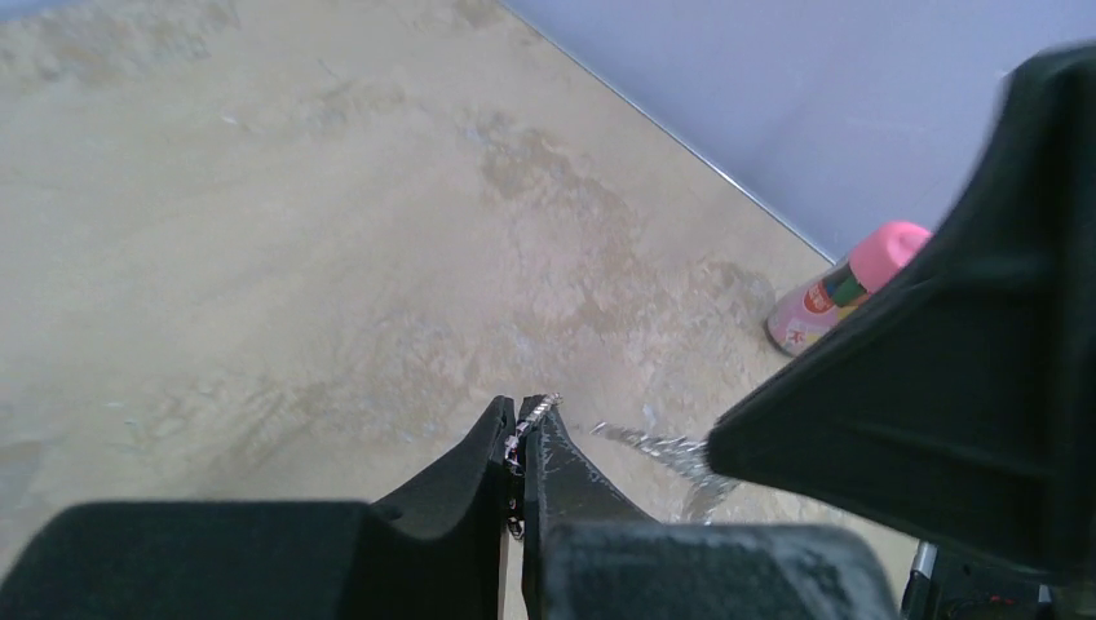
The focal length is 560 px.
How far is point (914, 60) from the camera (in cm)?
41.4
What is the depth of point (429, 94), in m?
0.450
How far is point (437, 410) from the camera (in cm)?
33.0
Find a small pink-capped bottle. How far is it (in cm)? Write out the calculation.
Pixel: (812, 309)
Edge pixels: (772, 340), (916, 224)
Apparent size = sqrt((916 - 772)^2 + (340 - 224)^2) = 185 px
True size ≈ 12.7 cm
Distance = focal length * true size / apparent size = 560 * 12.7 / 185 = 38.4 cm
